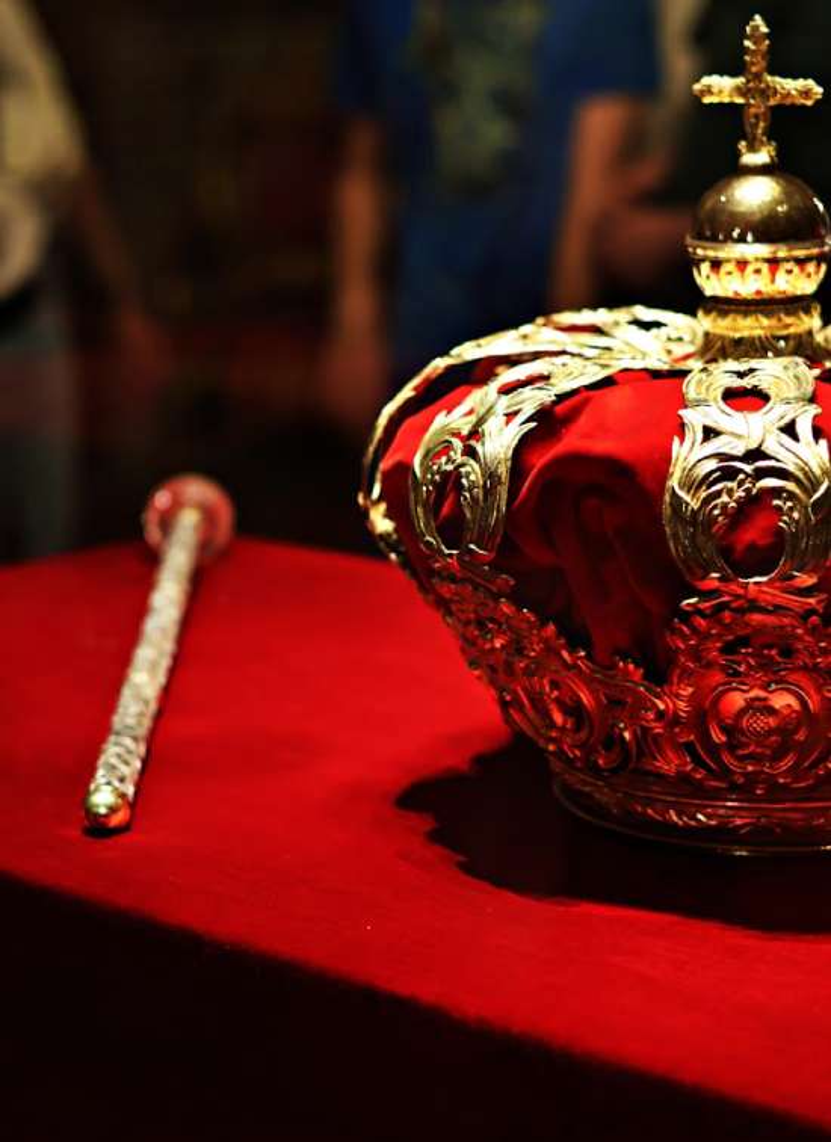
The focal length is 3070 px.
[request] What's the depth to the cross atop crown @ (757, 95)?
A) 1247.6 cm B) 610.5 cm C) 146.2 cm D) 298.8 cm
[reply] C
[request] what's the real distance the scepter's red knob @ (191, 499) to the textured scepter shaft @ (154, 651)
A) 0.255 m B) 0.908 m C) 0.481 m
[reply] A
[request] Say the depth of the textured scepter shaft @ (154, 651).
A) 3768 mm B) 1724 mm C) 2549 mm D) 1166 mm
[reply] B
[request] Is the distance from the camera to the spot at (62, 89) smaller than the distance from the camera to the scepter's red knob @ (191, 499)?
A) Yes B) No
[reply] B
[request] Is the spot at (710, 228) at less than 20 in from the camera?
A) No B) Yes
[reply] A
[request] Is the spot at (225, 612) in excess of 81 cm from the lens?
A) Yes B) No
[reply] A
